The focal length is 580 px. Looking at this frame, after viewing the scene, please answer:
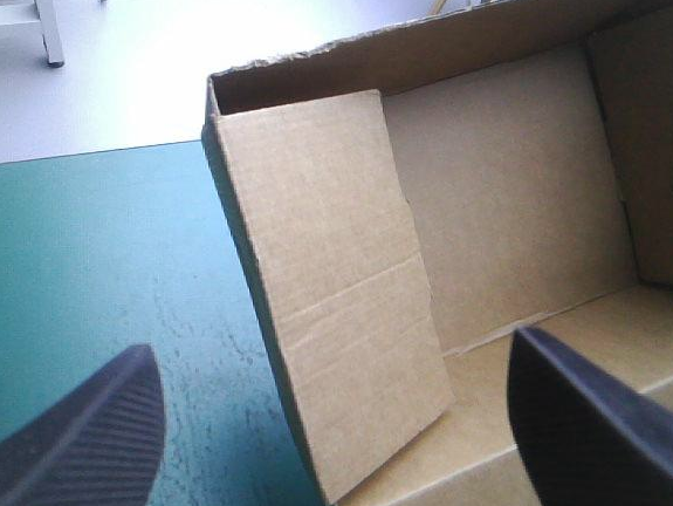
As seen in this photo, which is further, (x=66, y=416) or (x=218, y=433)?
(x=218, y=433)

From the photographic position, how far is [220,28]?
2188mm

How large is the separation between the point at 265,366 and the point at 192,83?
1.68 meters

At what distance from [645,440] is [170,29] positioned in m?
2.32

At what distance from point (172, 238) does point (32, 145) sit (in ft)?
4.50

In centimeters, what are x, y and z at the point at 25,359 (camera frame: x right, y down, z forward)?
(-25.2, 8.6, 47.4)

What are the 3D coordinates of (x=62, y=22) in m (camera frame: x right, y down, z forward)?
(-0.983, -0.827, 2.048)

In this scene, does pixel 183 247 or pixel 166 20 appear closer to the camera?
pixel 183 247

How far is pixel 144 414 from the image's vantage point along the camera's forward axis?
0.11m

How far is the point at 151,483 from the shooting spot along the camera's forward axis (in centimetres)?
11.4

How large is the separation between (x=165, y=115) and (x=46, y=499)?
1920 millimetres

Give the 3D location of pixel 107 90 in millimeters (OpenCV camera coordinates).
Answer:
(-754, -534, 1882)

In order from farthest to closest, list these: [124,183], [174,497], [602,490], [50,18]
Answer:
[50,18] → [124,183] → [174,497] → [602,490]

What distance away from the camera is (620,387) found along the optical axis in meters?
0.09

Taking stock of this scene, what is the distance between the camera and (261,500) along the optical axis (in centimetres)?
44.4

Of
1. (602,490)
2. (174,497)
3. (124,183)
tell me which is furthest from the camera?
(124,183)

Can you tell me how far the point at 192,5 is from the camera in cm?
225.0

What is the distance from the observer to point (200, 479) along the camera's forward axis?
44.5 cm

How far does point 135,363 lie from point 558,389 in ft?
0.24

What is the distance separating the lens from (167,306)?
0.53 metres

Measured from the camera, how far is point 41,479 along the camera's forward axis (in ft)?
0.24

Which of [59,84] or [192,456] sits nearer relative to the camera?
[192,456]
